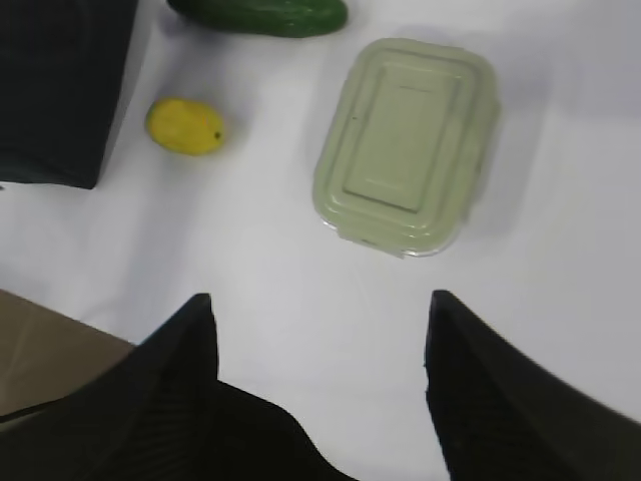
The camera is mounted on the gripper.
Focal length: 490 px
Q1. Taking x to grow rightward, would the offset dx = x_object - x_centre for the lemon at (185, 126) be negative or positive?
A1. Negative.

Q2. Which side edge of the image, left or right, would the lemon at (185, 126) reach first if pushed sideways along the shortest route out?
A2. Left.

